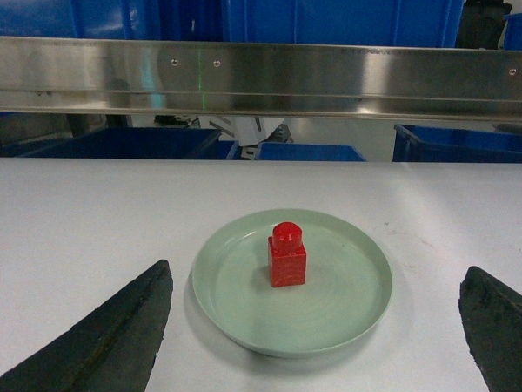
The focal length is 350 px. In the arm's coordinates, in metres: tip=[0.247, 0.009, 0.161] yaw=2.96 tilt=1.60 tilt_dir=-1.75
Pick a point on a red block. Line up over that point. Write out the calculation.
Red block: pixel (287, 255)
Where the gripper would land: below the picture
Offset right in the picture ~ -0.006 m
Offset up in the picture ~ 0.164 m
Picture right, in the arm's axes = (cos(yaw), sin(yaw)) = (cos(2.96), sin(2.96)) = (-0.984, 0.181)
Picture up, in the arm's axes = (-sin(yaw), cos(yaw)) = (-0.181, -0.984)
Move = offset right * picture right + offset up * picture up = -0.006 * (-0.984, 0.181) + 0.164 * (-0.181, -0.984) = (-0.024, -0.162) m
Target = tip + move = (0.247, 0.009) + (-0.024, -0.162) = (0.223, -0.153) m
Distance to move = sqrt((-0.024)**2 + (-0.162)**2) = 0.164 m
Lined up before the move (within 0.02 m)? 0.164 >= 0.02, so no
